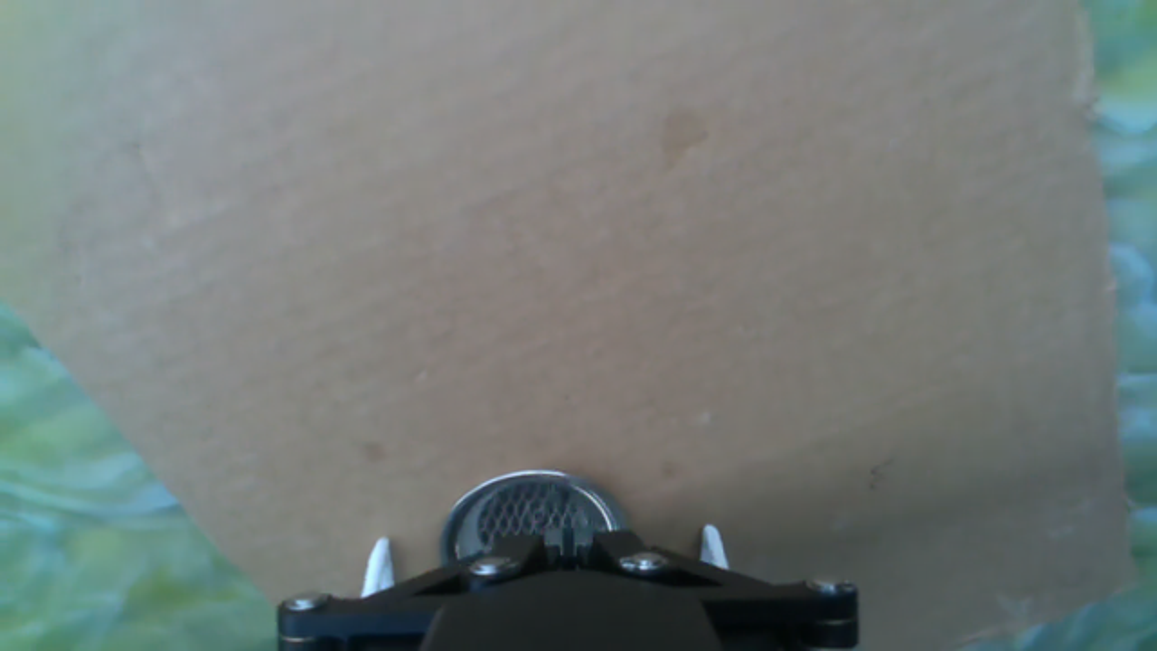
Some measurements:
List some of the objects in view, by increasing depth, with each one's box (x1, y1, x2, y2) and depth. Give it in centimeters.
- brown cardboard sheet: [2, 0, 1130, 649], 23.7 cm
- round metal mesh strainer: [441, 470, 626, 564], 26.2 cm

